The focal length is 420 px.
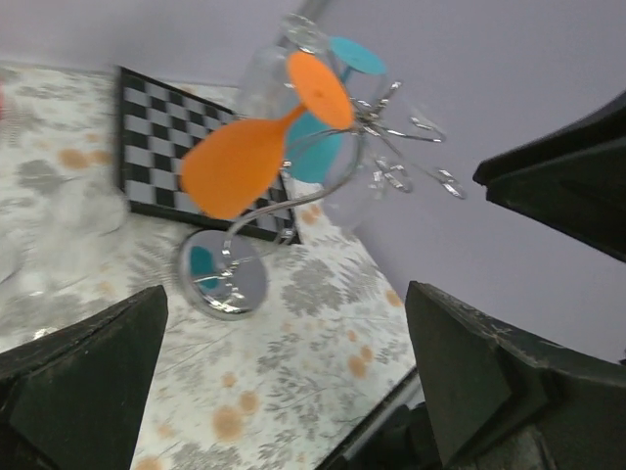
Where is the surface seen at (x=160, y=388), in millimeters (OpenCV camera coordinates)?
(-174, 175, 469)

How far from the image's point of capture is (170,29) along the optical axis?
736mm

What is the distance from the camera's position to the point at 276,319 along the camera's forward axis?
636mm

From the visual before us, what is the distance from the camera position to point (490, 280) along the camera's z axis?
0.795 metres

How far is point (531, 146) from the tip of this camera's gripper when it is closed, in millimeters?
174

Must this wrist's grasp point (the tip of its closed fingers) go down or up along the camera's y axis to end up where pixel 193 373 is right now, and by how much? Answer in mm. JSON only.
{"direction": "down", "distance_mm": 149}

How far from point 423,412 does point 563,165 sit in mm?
427

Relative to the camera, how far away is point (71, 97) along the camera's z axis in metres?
0.633

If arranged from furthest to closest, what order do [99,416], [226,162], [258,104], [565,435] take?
[258,104] → [226,162] → [99,416] → [565,435]

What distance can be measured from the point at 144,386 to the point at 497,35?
78.6cm

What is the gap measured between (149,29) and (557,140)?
0.699 meters

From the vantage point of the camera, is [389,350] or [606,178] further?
[389,350]

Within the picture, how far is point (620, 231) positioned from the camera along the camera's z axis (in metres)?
0.222

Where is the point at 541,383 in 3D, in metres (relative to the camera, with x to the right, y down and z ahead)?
(0.038, 0.024, 0.070)

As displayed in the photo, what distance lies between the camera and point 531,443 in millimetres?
73

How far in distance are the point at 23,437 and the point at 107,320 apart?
37 mm

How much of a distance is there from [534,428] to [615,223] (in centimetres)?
19.6

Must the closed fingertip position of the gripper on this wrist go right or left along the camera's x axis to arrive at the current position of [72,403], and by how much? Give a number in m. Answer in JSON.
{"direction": "left", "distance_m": 0.039}

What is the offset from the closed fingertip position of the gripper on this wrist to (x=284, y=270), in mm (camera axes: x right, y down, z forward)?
(-40, 40, 560)

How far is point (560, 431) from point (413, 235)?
82.1cm

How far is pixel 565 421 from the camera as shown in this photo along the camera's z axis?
64 mm

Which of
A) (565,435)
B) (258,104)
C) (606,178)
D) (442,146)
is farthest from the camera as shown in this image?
(442,146)

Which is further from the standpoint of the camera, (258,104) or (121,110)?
(121,110)

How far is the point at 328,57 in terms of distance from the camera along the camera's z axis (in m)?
0.419

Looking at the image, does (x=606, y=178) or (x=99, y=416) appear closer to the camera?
(x=99, y=416)

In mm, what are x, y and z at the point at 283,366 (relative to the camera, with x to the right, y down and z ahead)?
(-43, 187, 595)

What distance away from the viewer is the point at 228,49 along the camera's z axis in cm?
86.4
